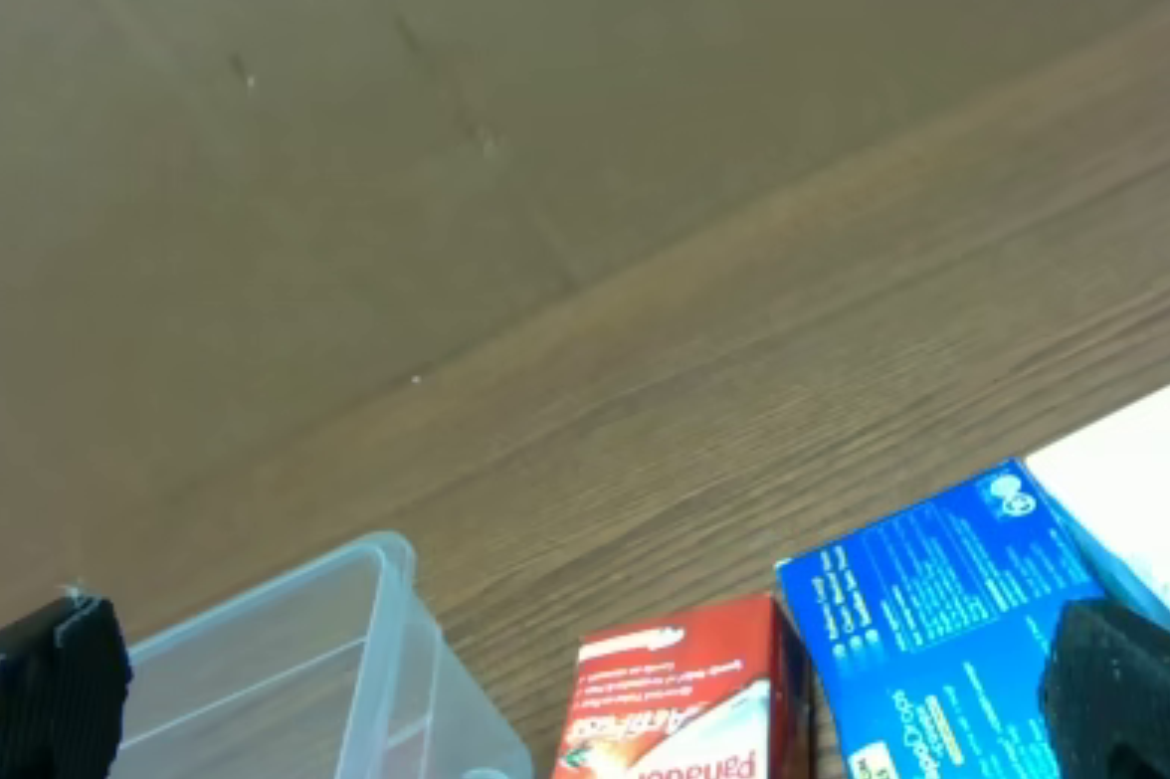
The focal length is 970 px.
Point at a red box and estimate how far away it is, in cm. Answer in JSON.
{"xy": [682, 762], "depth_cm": 27.0}
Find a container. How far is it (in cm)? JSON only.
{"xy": [317, 729], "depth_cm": 35.5}
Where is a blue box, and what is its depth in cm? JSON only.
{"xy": [926, 598], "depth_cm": 27.4}
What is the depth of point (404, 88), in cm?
59.4
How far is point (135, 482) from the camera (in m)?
0.742
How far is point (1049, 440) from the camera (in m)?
0.335
